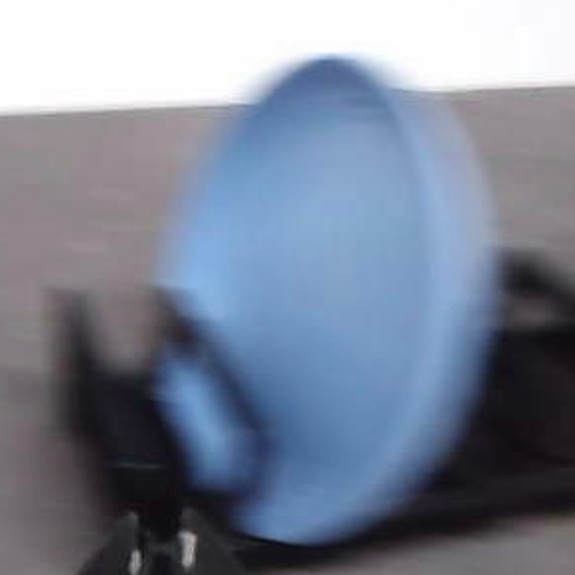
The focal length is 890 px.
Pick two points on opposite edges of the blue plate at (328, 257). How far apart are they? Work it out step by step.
Physical span ~ 18.4 cm
Opposite edges: (266, 538), (380, 81)
Span in the image = sqrt((380 - 266)**2 + (538 - 81)**2) = 471 px
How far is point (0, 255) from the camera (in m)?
0.579
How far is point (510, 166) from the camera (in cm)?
71.9
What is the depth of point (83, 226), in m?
0.614
